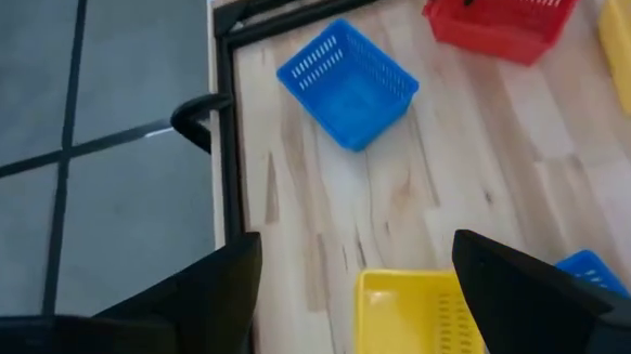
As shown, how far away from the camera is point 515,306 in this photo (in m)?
0.075

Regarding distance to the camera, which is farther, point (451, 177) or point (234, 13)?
point (234, 13)

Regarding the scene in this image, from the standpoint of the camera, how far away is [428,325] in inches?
14.20

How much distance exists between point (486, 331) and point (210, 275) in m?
0.070

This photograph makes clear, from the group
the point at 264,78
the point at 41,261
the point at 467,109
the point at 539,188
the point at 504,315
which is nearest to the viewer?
the point at 504,315

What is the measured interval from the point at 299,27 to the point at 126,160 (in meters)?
1.438

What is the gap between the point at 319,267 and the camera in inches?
16.53

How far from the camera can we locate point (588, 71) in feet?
1.314

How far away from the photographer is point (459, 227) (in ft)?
1.273

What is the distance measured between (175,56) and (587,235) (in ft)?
6.274

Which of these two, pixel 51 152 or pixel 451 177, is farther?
pixel 51 152

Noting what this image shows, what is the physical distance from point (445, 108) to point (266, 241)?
0.283 m

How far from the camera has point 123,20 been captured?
2.073 metres

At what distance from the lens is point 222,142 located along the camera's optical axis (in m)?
0.507

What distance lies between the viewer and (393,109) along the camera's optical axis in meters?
0.400

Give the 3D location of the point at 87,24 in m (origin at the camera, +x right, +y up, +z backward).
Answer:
(-1.382, 0.926, -2.167)

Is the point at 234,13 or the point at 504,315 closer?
the point at 504,315

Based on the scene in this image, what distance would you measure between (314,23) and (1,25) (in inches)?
115.94

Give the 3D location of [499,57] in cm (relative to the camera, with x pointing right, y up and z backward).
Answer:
(23.1, 15.0, -43.7)

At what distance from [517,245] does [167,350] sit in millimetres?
393

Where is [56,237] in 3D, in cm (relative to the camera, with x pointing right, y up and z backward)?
(-121.4, -28.6, -165.6)

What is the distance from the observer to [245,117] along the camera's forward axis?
20.83 inches

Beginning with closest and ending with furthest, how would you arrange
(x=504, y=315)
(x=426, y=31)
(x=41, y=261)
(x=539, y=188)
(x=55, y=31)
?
(x=504, y=315)
(x=539, y=188)
(x=426, y=31)
(x=41, y=261)
(x=55, y=31)
